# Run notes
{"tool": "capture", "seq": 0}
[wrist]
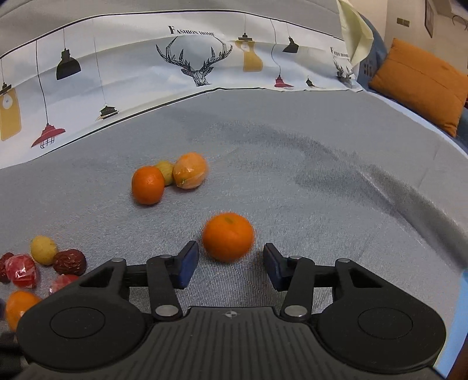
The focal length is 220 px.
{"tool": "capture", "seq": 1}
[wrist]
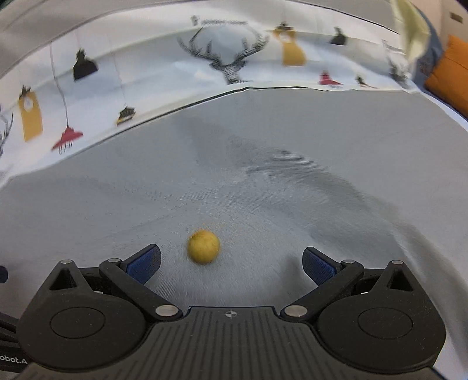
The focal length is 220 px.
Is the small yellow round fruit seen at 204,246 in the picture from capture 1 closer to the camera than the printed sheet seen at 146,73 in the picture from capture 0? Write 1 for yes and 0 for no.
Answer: 1
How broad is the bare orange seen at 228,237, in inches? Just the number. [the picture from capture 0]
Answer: 1.3
